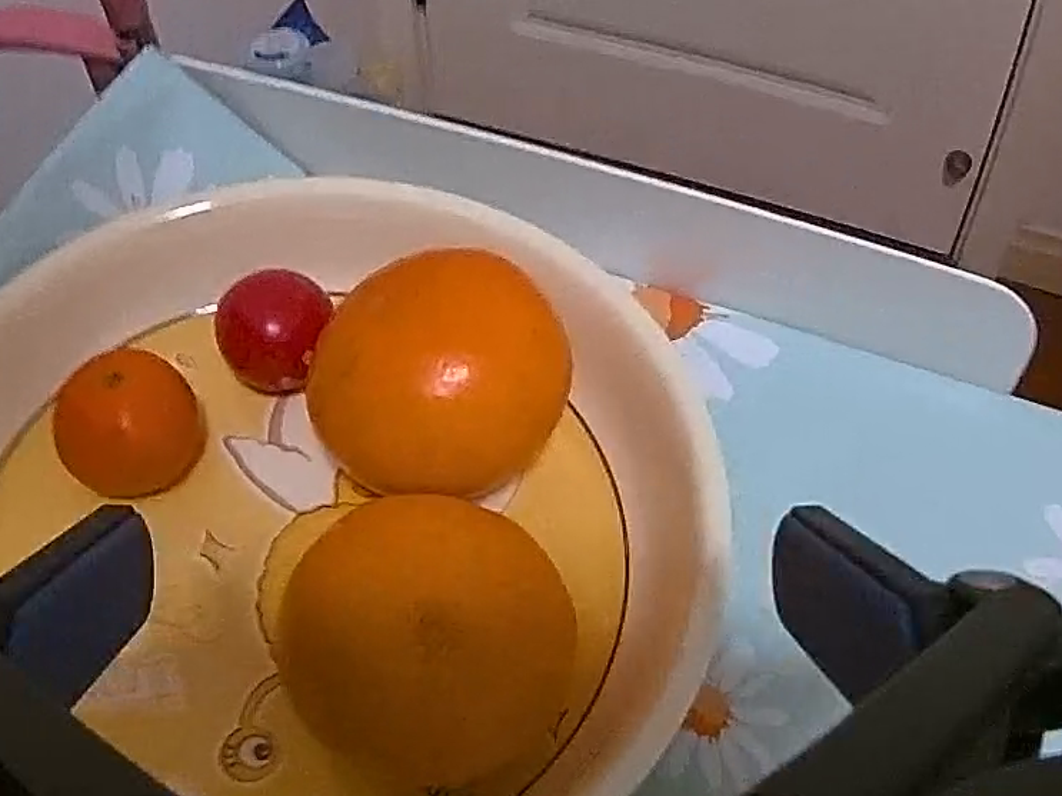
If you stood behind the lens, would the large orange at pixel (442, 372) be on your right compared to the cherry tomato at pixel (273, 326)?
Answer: Yes.
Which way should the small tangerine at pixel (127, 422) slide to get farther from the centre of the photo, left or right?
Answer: Left.
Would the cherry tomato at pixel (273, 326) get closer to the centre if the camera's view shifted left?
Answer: Yes.
